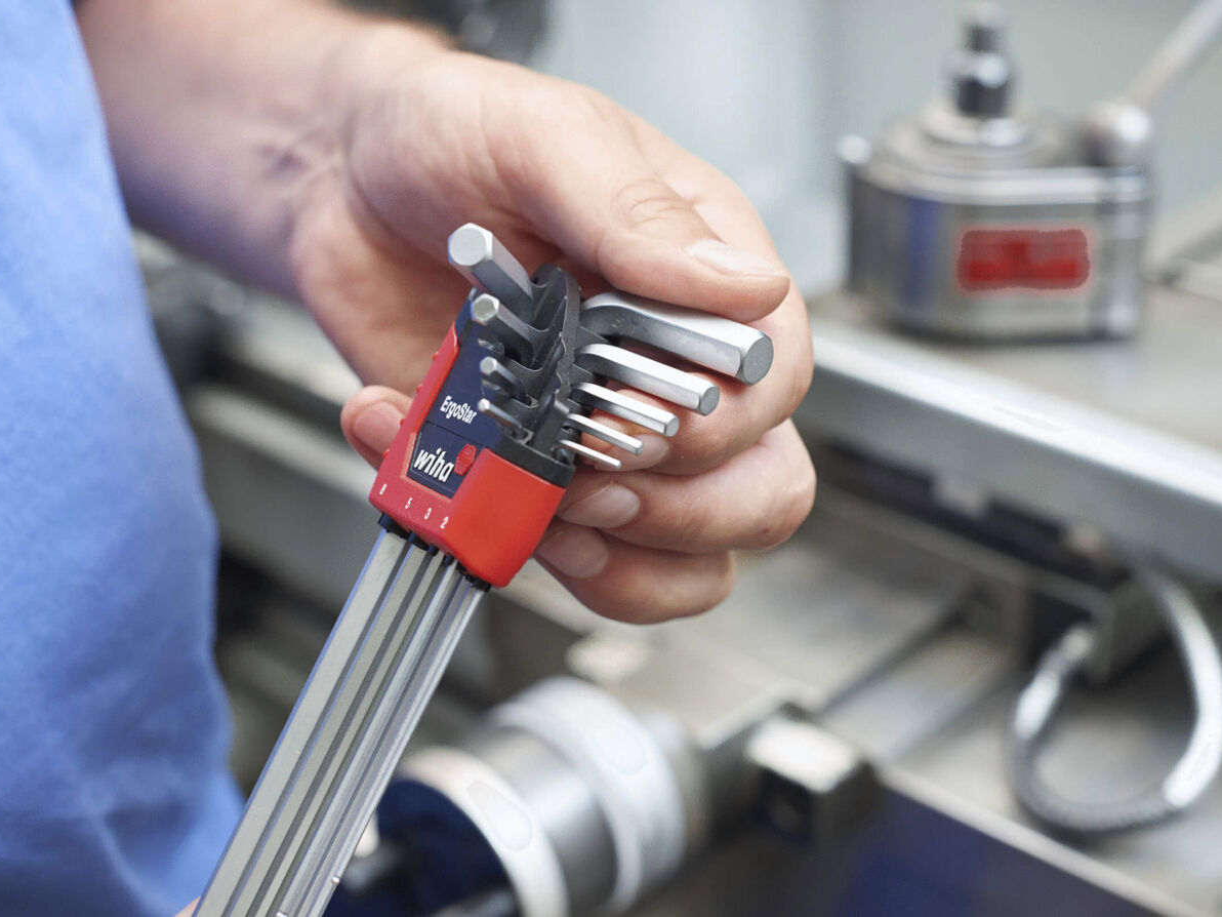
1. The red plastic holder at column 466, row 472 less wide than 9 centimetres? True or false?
true
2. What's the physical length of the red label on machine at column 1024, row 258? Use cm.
4.4 centimetres
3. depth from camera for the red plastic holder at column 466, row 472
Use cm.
45.3 centimetres
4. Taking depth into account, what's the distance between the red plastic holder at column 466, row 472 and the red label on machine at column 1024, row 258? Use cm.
32.4 centimetres
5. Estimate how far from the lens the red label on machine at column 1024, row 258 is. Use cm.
72.4 centimetres
